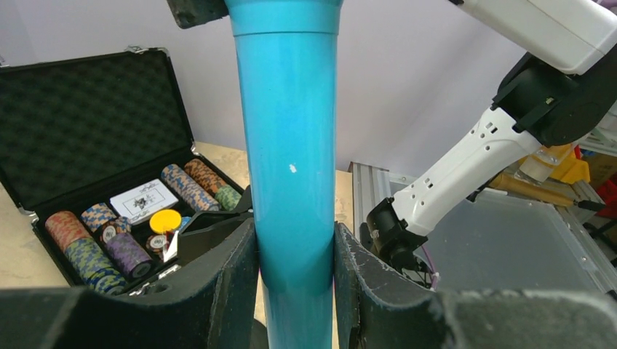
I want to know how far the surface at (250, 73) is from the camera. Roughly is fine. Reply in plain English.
Maybe 4 inches.

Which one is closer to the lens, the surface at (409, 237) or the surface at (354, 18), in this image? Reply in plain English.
the surface at (409, 237)

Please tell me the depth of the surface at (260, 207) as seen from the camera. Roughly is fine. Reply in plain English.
Close to 5 inches.

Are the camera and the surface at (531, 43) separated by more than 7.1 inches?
yep

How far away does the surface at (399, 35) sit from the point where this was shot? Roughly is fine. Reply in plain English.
The depth is 23 inches.

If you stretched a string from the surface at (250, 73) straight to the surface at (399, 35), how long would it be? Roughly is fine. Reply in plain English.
About 22 inches, straight-line.

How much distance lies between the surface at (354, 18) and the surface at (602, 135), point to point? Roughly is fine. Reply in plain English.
Estimated: 43 inches.

